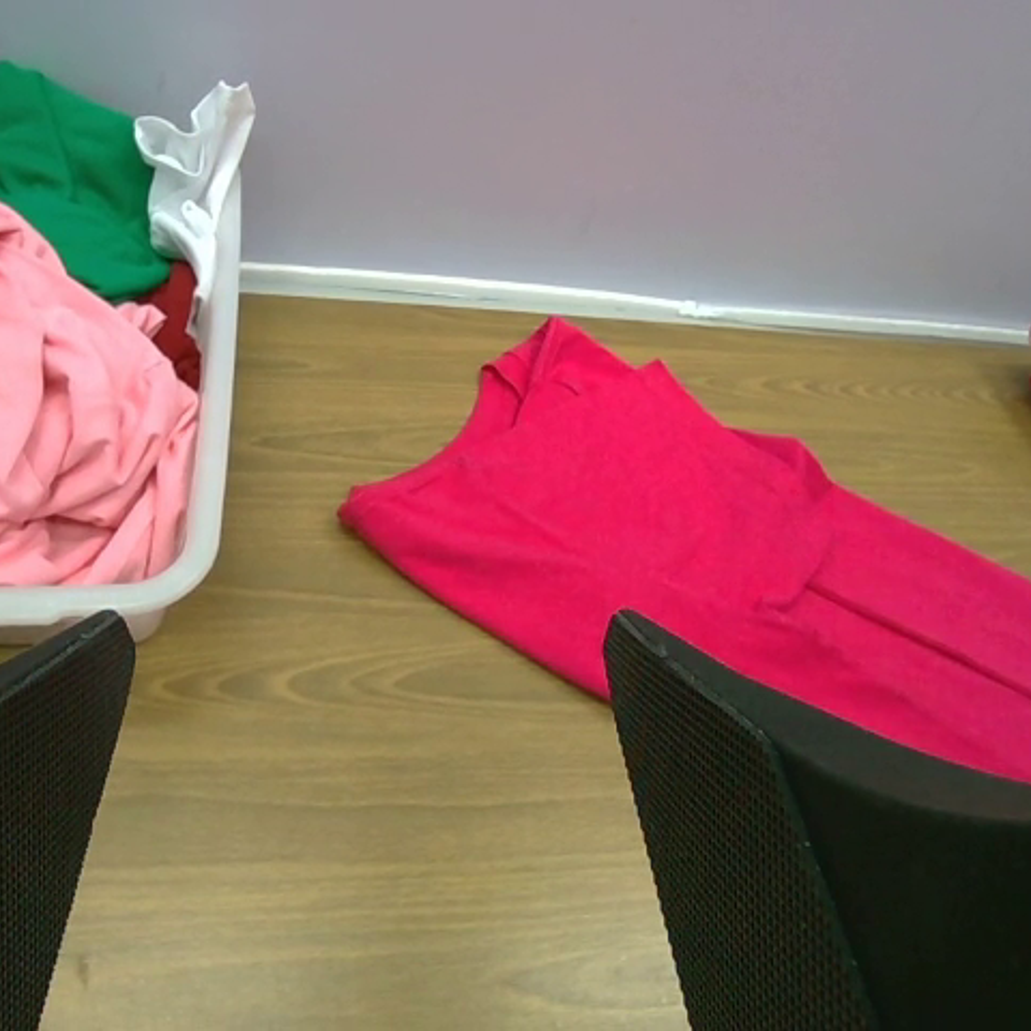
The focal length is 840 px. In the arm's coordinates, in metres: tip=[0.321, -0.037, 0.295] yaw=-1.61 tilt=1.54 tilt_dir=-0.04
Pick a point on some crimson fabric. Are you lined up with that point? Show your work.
Crimson fabric: pixel (591, 495)
Going straight down, the gripper lands at: (303, 959)
Gap right in the image ~ 0.164 m
Gap up in the image ~ 0.270 m
Image right, in the arm's axes = (cos(yaw), sin(yaw)) = (cos(-1.61), sin(-1.61)) = (-0.039, -0.999)
Image up, in the arm's axes = (-sin(yaw), cos(yaw)) = (0.999, -0.039)
Move = gap right * image right + gap up * image up = 0.164 * (-0.039, -0.999) + 0.270 * (0.999, -0.039) = (0.263, -0.174) m
New position = tip + move = (0.321, -0.037) + (0.263, -0.174) = (0.584, -0.211) m
Distance to move = sqrt(0.263**2 + (-0.174)**2) = 0.315 m
Lined up (within 0.02 m)? 0.315 >= 0.02, so no
